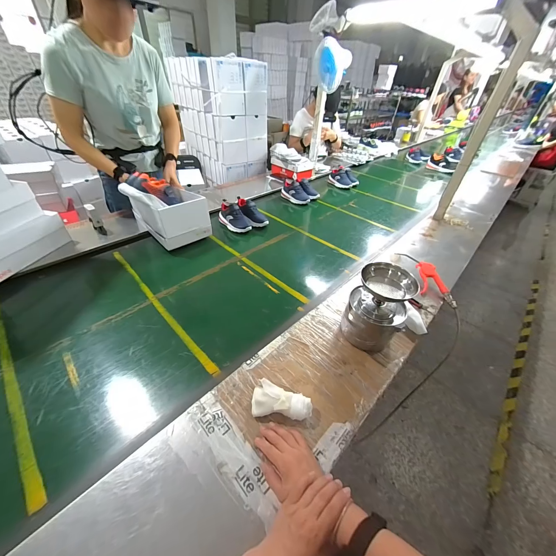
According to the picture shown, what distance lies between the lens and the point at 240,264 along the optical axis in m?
0.939

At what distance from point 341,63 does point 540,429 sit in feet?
7.068

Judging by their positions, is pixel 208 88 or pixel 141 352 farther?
pixel 208 88

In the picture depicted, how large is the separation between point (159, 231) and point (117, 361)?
0.506m

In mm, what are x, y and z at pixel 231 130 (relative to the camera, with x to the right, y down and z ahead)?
(-300, -949, 1581)

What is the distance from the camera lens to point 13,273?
2.596ft

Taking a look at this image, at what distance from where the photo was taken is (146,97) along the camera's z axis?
39.29 inches

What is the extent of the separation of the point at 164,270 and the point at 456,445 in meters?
1.607

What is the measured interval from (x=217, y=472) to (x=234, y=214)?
37.12 inches

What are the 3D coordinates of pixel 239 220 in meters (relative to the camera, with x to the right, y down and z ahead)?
(-0.176, -0.266, 1.126)

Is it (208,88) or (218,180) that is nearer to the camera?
(208,88)

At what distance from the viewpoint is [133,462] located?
438 mm

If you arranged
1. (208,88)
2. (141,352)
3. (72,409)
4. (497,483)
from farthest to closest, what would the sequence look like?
1. (208,88)
2. (497,483)
3. (141,352)
4. (72,409)

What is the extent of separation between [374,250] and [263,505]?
0.948 m

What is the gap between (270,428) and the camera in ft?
1.563

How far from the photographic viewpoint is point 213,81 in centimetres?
142.6

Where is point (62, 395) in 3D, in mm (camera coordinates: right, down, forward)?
(-477, 259, 541)

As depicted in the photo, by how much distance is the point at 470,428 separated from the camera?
1.221 metres

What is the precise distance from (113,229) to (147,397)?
94.5 centimetres

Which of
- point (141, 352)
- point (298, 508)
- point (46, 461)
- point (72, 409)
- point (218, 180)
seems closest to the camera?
point (298, 508)

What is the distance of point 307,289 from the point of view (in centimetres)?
86.8

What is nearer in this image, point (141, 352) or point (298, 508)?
point (298, 508)

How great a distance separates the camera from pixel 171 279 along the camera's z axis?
113.2 centimetres
